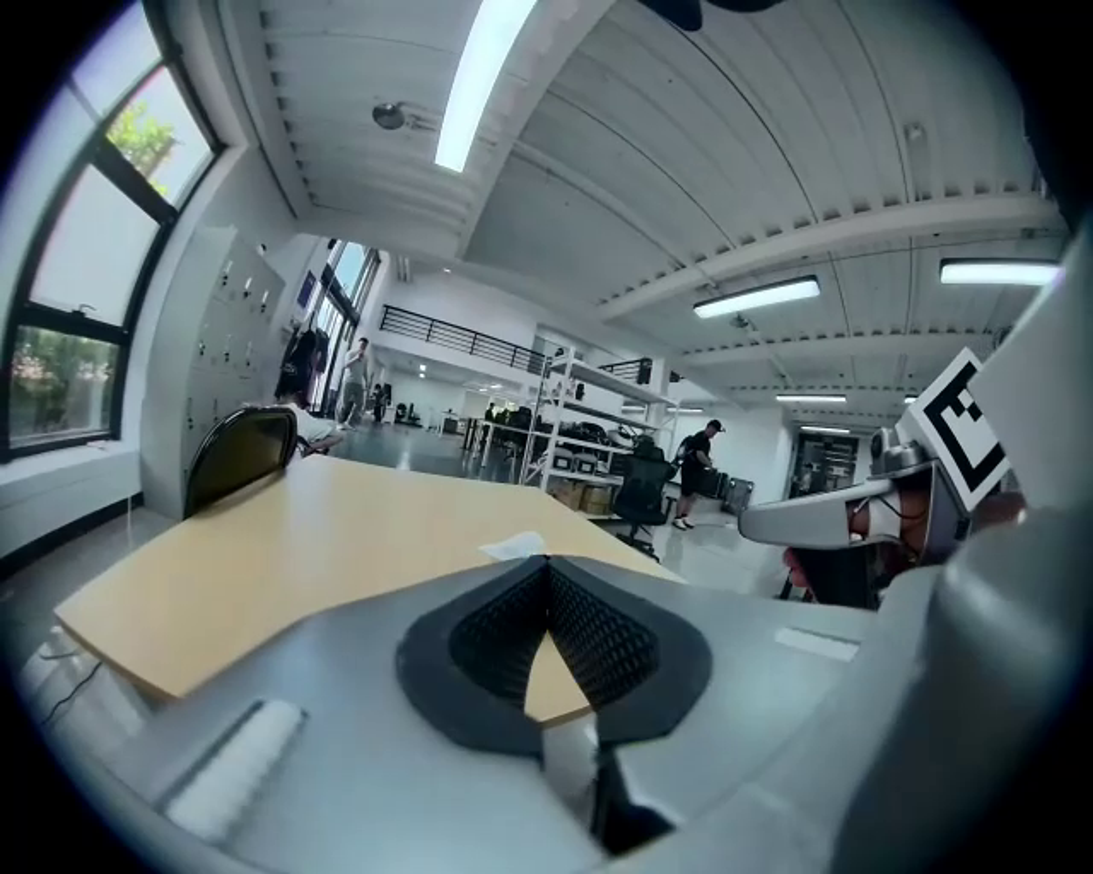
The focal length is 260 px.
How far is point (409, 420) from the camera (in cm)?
491.4
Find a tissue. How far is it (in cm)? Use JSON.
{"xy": [516, 545], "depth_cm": 37.0}
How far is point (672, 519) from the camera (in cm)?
373.7
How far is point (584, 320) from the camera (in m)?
3.18
